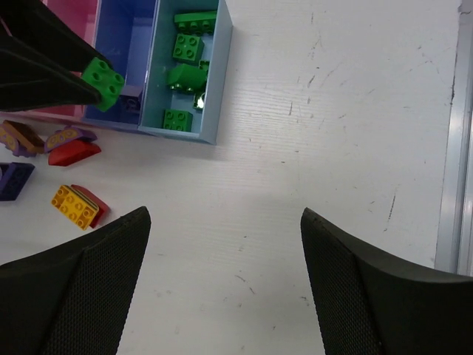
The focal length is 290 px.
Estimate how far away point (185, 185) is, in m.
0.397
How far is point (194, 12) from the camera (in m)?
0.366
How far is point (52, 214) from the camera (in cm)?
43.2
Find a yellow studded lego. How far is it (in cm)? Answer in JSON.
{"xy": [77, 208], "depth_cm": 38.1}
